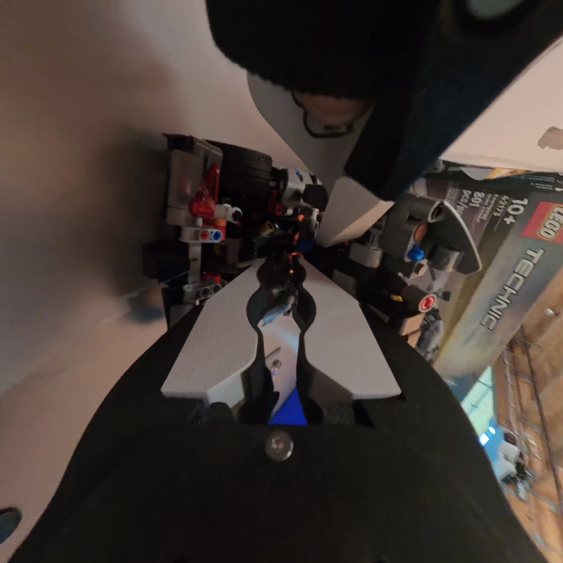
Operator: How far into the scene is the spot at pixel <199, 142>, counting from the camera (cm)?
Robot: 10.3 centimetres, roughly.
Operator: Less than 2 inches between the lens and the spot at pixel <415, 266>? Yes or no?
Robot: No.
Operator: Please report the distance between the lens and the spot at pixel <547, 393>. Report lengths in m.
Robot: 3.867 metres or so.
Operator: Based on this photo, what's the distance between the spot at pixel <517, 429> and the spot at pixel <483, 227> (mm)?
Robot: That's roughly 5690 millimetres.
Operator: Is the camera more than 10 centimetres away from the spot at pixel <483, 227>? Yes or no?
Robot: Yes.
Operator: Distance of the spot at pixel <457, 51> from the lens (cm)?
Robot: Estimated at 2.9 centimetres.
